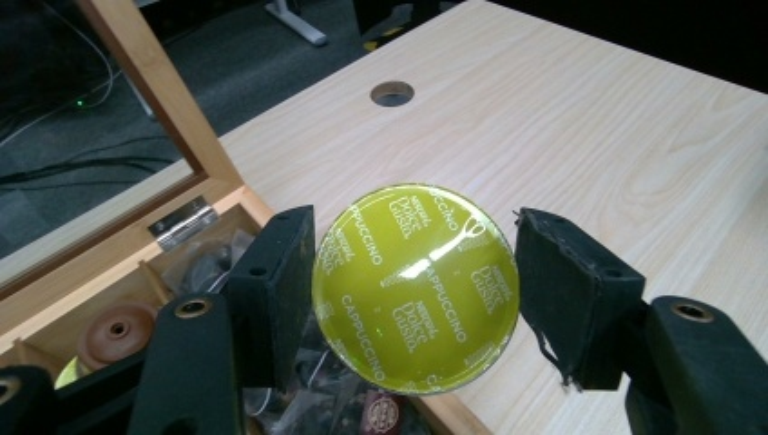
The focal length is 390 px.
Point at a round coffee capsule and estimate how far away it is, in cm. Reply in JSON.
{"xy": [417, 283], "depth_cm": 9.3}
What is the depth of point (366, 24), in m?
1.717
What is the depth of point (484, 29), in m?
0.521
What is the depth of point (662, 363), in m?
0.060
